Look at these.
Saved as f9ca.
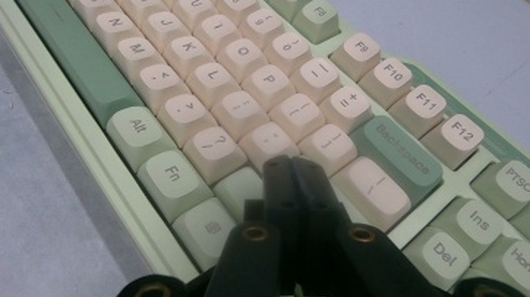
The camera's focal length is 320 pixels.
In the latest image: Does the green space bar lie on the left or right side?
left
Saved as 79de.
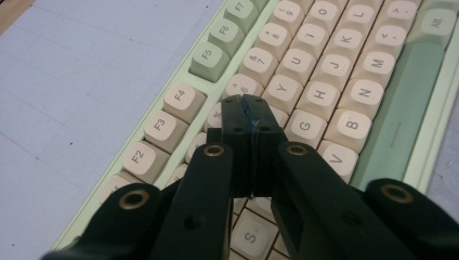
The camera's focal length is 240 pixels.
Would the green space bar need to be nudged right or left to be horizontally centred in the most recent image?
left
